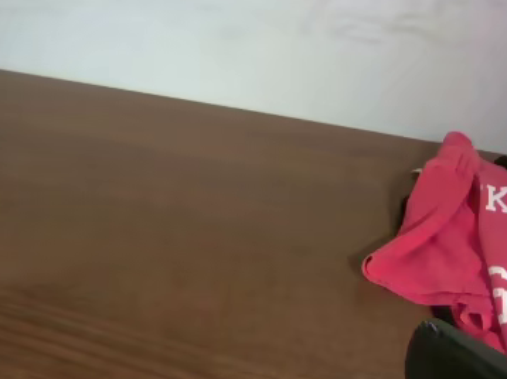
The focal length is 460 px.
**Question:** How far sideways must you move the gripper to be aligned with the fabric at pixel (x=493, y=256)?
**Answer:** Estimate: 22.1cm to the right.

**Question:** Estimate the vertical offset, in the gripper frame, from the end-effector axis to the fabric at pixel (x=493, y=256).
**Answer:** You'd move 12.7cm down.

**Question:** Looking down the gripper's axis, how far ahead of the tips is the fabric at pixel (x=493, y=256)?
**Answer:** 21.3cm along the approach axis.

